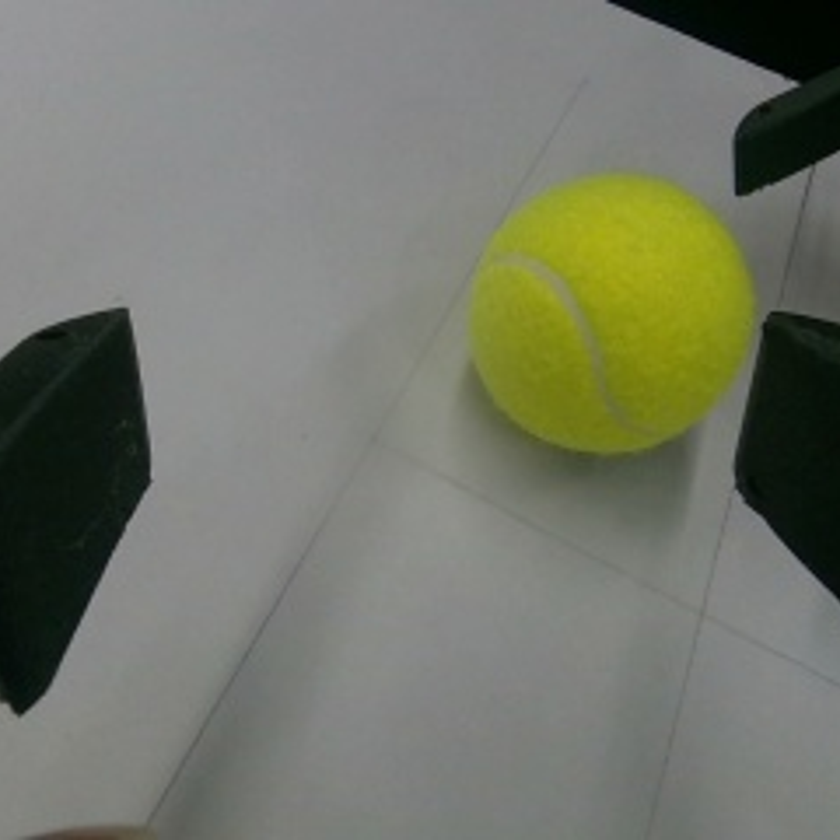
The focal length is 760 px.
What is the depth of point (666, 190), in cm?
16.7
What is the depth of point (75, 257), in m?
0.21
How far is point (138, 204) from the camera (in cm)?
22.0
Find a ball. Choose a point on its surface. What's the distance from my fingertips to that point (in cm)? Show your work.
Where the fingertips would meet: at (428, 387), depth ≈ 10.8 cm
Ball: at (614, 313), depth ≈ 15.5 cm
Ahead = object depth − fingertip depth = 15.5 − 10.8 = 4.7 cm
Right of the fingertips ≈ 4.0 cm
Down from the fingertips ≈ -1.7 cm
Total distance = √(ahead² + right² + down²) = √(4.7² + 4.0² + (-1.7)²) = 6.4 cm
